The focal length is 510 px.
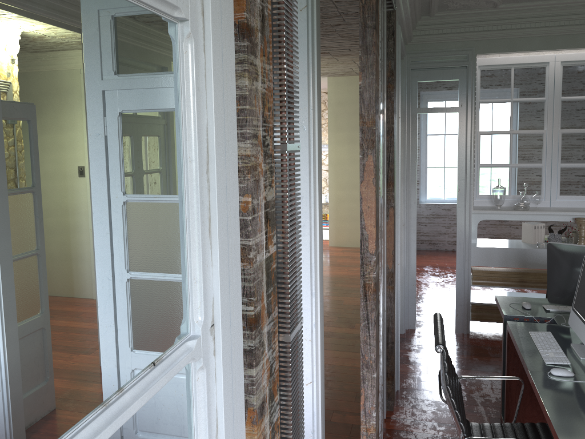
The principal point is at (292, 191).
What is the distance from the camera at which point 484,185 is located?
16.7 feet

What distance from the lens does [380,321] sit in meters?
2.95

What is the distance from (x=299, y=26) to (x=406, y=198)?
2.87 m

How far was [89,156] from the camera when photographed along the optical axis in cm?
52

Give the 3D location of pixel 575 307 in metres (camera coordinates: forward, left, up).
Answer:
(2.87, -1.61, -0.66)

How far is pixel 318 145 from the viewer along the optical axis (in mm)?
2497

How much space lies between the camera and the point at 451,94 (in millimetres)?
4789

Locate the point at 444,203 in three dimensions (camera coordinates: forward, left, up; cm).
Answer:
(857, -257, -20)

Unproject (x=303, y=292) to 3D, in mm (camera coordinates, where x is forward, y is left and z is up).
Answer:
(2541, -56, -511)

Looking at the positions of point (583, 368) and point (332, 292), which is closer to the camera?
point (583, 368)

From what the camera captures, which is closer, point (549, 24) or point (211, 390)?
point (211, 390)

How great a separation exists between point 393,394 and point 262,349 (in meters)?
2.90

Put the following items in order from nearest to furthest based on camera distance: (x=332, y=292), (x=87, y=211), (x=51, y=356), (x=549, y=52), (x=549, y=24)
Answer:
(x=51, y=356)
(x=87, y=211)
(x=549, y=24)
(x=549, y=52)
(x=332, y=292)

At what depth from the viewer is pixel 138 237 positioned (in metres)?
0.61

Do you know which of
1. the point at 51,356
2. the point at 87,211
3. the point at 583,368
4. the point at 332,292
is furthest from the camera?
the point at 332,292

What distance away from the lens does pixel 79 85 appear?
500 mm

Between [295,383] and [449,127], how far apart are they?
26.2 feet

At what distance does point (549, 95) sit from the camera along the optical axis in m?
4.84

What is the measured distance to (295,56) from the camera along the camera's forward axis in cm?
107

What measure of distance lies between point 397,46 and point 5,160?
3.45 m

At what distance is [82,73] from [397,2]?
313 centimetres

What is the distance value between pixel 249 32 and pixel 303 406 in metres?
0.83
